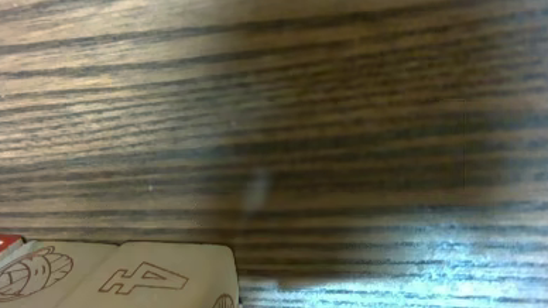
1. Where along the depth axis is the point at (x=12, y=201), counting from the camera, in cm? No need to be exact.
Around 12 cm
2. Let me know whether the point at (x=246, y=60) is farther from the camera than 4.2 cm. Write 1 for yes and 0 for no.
1
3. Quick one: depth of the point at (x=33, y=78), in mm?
Around 103 mm
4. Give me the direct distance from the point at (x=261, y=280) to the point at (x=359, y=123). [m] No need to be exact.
Around 0.04 m
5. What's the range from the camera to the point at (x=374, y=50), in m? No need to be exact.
Around 0.08 m
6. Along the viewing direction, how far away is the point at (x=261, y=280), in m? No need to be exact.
Around 0.11 m
